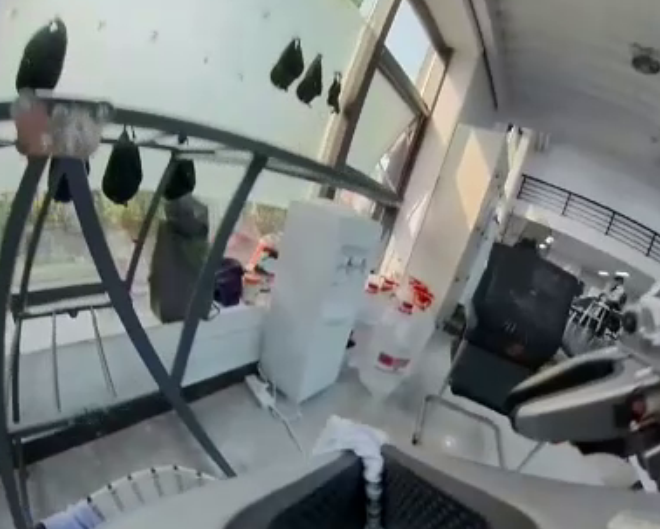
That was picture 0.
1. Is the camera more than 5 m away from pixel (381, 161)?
No.
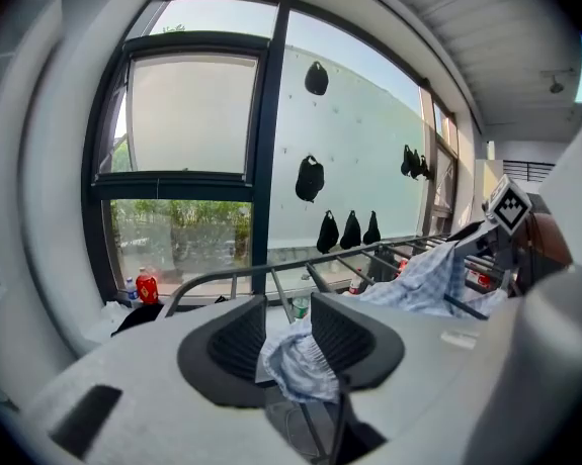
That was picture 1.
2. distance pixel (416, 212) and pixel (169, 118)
Approximately 2.08 m.
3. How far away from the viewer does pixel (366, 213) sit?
Approximately 1.04 m.
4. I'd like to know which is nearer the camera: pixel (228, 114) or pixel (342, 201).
Pixel (228, 114).
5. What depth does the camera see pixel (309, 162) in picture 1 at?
Approximately 0.79 m.
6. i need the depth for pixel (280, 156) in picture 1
Approximately 0.74 m.
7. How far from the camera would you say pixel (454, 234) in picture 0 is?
Approximately 1.97 m.
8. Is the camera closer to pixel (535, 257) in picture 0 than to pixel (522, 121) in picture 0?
Yes.
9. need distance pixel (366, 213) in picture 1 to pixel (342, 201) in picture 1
Approximately 0.25 m.
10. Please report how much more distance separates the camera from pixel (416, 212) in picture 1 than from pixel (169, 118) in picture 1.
Approximately 0.78 m.
